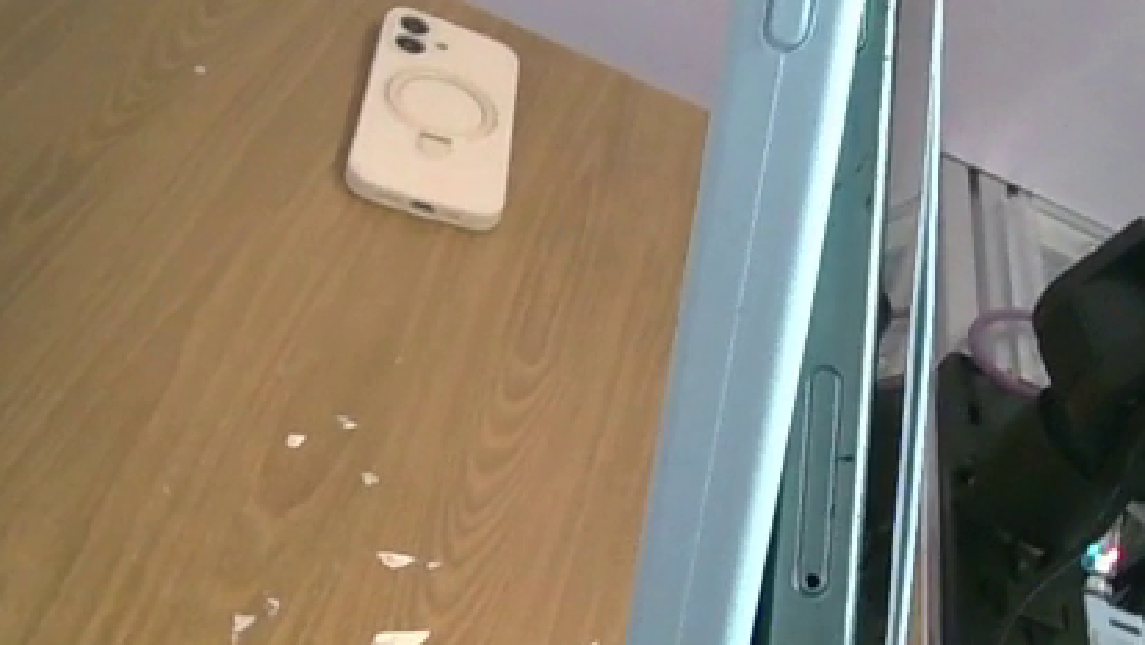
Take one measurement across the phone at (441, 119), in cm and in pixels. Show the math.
True size ≈ 7.3 cm
Endpoints: (364, 100), (509, 136)
Size in the image = √((509 - 364)² + (136 - 100)²) = 149 px
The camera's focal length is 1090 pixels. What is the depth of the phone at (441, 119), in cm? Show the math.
Distance from the camera = focal length · true size / size in the image = 1090 · 7.3 / 149 = 53.4 cm
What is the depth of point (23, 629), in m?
0.33
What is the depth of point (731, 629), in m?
0.09
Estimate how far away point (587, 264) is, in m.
0.53
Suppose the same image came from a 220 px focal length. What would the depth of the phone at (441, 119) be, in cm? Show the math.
Distance from the camera = focal length · true size / size in the image = 220 · 7.3 / 149 = 10.8 cm
